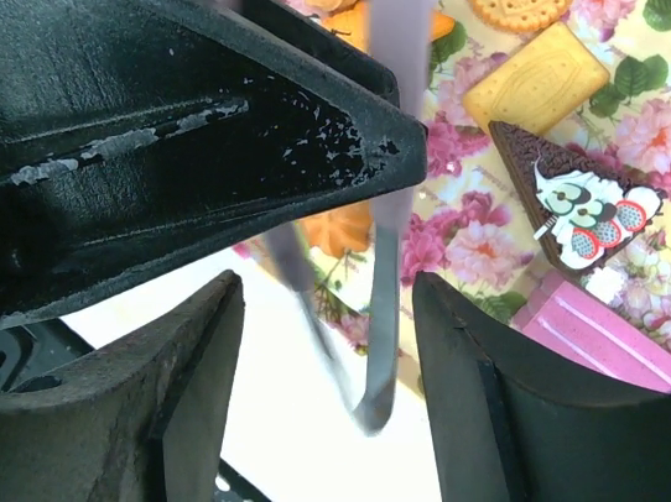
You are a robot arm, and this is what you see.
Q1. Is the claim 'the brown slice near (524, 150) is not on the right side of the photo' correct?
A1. No

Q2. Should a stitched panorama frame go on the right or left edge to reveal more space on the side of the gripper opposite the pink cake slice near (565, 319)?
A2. Left

